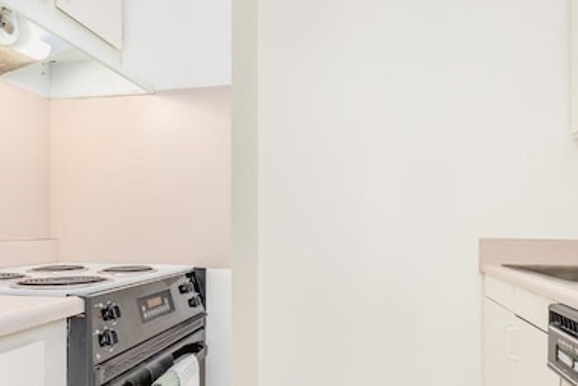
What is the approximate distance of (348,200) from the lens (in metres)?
2.13

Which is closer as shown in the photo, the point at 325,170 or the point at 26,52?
the point at 26,52

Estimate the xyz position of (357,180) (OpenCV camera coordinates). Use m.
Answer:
(0.31, -0.05, 2.13)

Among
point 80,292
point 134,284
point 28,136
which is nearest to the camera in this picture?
point 80,292

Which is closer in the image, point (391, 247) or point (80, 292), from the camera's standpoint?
point (80, 292)

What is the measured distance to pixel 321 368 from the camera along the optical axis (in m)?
2.10

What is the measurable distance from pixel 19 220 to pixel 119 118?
555 mm

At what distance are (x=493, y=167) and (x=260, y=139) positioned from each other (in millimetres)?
1029

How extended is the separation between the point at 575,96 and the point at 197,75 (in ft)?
4.89

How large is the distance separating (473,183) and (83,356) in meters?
1.67

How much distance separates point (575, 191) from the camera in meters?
1.97

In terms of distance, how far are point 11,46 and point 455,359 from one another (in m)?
1.99

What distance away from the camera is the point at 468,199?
205cm

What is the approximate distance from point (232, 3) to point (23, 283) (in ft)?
4.13

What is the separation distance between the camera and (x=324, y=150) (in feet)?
7.10

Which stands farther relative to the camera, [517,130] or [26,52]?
[517,130]

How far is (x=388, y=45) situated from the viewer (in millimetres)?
2158

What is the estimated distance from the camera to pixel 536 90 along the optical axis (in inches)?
80.0

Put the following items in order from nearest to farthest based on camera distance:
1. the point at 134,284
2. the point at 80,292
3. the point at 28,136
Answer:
1. the point at 80,292
2. the point at 134,284
3. the point at 28,136

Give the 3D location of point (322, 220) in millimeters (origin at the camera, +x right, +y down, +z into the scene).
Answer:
(151, 129, 2138)

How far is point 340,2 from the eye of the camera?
221cm

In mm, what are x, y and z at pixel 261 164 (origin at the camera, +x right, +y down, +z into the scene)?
(-129, -130, 2210)

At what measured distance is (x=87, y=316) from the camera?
3.46ft
